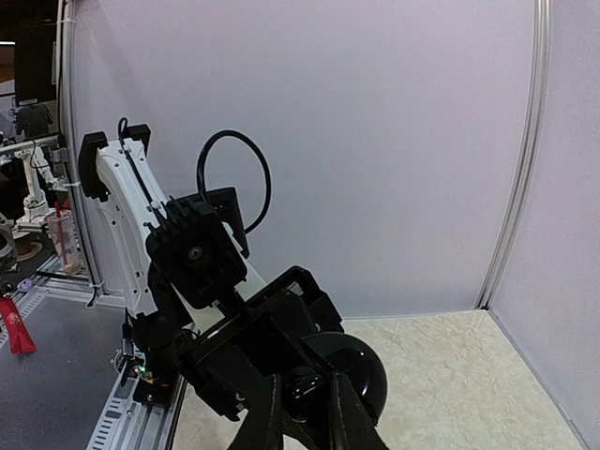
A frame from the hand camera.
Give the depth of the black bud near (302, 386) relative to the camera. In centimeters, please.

8.8 cm

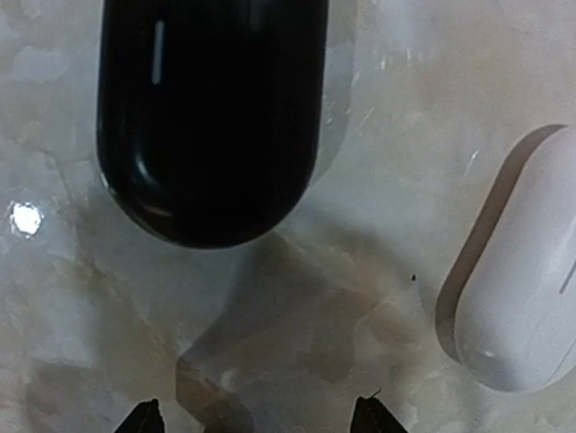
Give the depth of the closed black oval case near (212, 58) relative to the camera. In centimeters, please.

6.4 cm

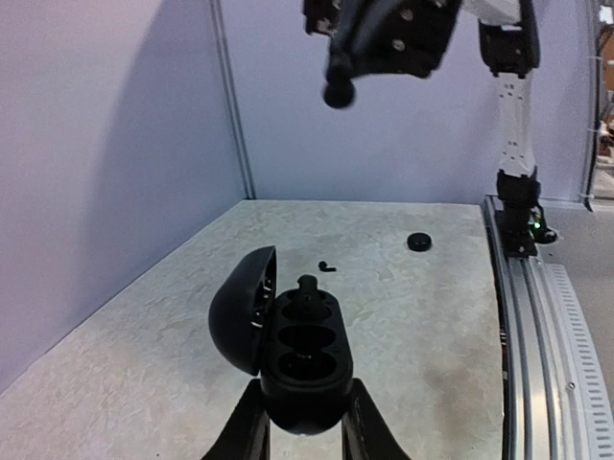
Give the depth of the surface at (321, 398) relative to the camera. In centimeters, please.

6.7 cm

